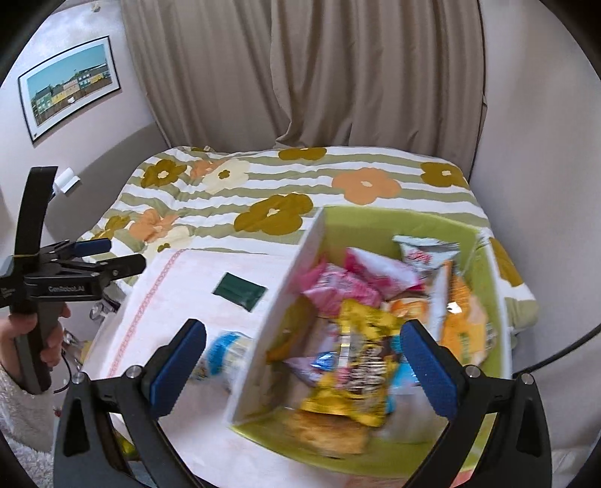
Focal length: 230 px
Is the spot at pixel (170, 125) less than 90 in away from where the picture was taken?
(1) No
(2) Yes
Answer: (2) Yes
The spot at pixel (400, 153) is further than the spot at pixel (421, 206) by how much?
(1) 6 in
(2) 3 in
(3) 12 in
Answer: (3) 12 in
For this image, is the camera closer to the spot at pixel (361, 120) or not, when compared with the spot at pixel (366, 235)?
(1) No
(2) Yes
Answer: (1) No
distance camera the spot at pixel (135, 320)
(1) 26 in
(2) 14 in
Answer: (2) 14 in
What's the range from the camera to the spot at pixel (121, 142)?
(1) 346 in
(2) 43 in
(3) 172 in
(4) 86 in
Answer: (2) 43 in
